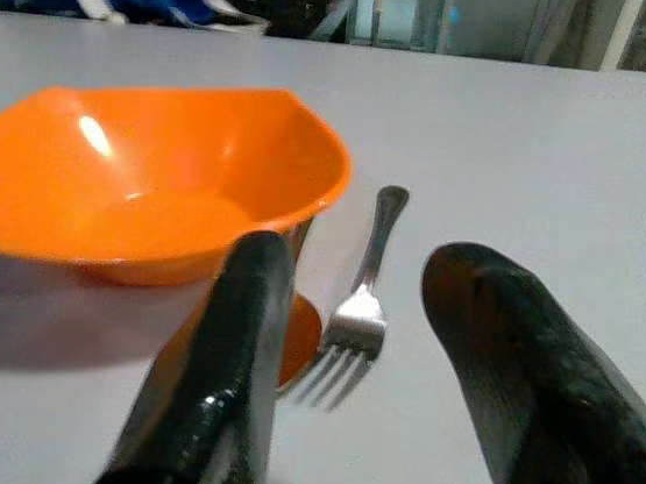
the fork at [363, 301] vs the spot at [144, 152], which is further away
The spot at [144, 152]
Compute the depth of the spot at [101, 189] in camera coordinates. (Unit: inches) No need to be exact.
10 inches
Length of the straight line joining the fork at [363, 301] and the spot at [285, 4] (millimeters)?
789 millimeters
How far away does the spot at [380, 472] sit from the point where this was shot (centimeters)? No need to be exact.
15 centimeters
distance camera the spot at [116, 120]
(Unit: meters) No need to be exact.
0.27 meters
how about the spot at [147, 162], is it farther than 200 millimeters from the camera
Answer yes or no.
Yes
